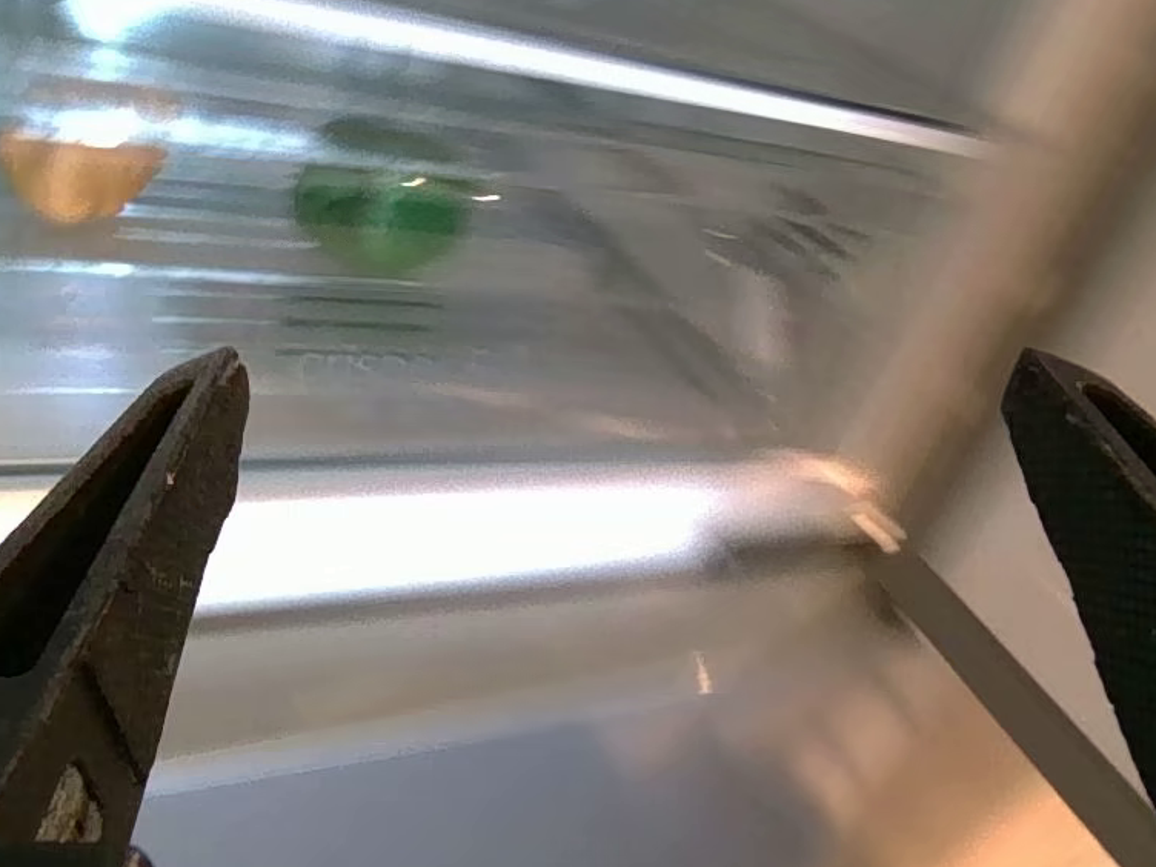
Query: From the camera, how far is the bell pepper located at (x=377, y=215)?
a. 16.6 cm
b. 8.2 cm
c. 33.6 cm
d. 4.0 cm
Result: c
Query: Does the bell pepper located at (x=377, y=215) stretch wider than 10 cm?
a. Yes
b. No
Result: b
